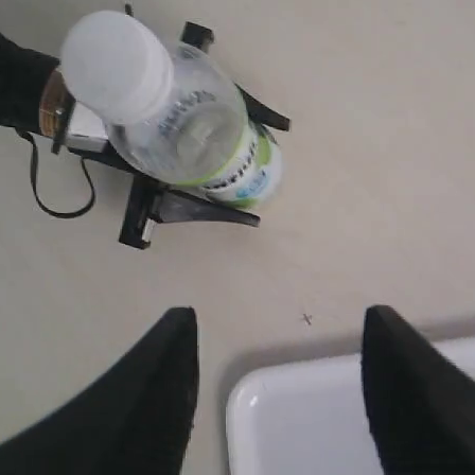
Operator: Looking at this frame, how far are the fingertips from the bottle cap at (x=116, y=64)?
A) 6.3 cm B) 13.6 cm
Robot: B)
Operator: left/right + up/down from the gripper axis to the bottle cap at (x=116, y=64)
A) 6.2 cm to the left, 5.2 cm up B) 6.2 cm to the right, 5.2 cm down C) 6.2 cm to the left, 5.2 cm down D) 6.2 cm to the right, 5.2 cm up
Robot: A)
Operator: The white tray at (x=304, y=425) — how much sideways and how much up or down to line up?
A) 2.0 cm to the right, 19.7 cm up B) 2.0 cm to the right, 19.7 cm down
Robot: B)
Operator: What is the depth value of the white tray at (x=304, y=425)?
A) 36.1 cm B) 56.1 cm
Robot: A)
